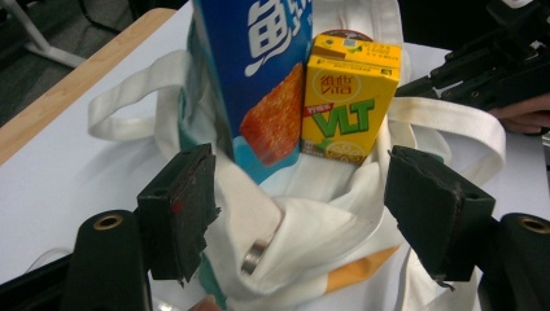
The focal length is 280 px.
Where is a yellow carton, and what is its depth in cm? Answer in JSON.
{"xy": [352, 78], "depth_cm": 19.6}
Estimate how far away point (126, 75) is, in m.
0.362
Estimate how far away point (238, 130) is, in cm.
18.3
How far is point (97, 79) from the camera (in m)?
0.388
